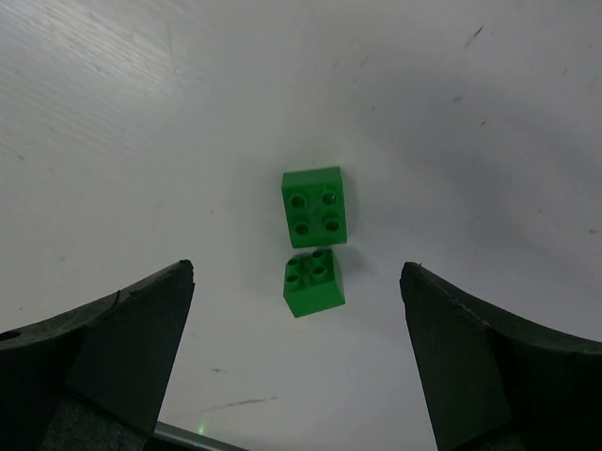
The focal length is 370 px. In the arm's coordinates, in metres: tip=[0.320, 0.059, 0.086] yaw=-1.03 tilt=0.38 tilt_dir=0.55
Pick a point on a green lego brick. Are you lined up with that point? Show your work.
Green lego brick: at (312, 193)
Where the gripper would land: (299, 212)
Error right in the image: about 0.007 m
Error up in the image: about 0.010 m
Image right, in the arm's axes = (cos(yaw), sin(yaw)) = (cos(-1.03), sin(-1.03)) = (0.515, -0.857)
Image up, in the arm's axes = (-sin(yaw), cos(yaw)) = (0.857, 0.515)
Move = error right * image right + error up * image up = 0.007 * (0.515, -0.857) + 0.010 * (0.857, 0.515) = (0.012, -0.001) m
Goal = tip + move = (0.320, 0.059) + (0.012, -0.001) = (0.332, 0.058) m
Distance to move = sqrt(0.012^2 + (-0.001)^2) = 0.012 m
Lined up (within 0.02 m)? 0.012 < 0.02, so yes
